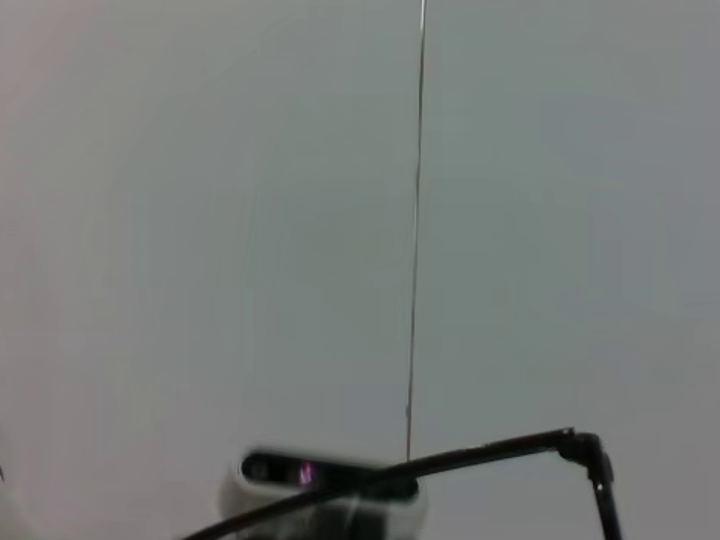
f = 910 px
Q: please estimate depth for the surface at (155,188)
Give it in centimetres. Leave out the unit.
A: 76.9
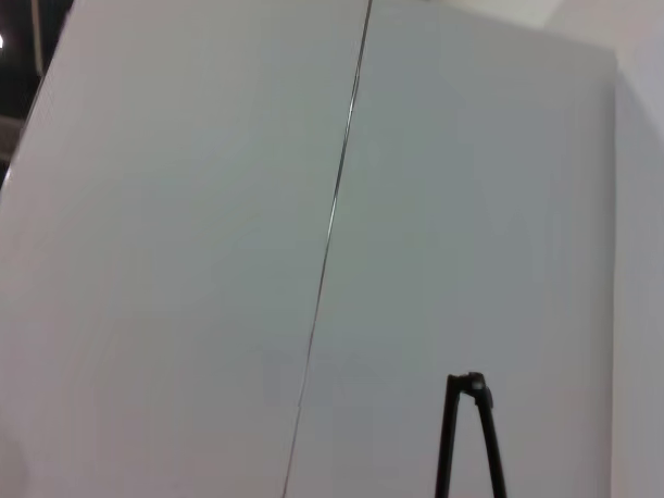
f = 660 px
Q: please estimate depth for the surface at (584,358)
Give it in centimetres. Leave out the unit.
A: 72.5
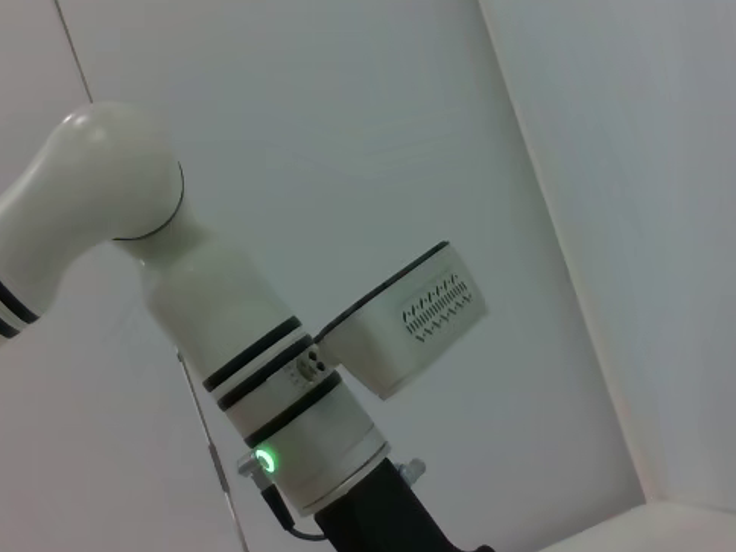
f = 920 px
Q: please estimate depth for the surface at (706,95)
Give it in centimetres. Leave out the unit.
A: 67.8
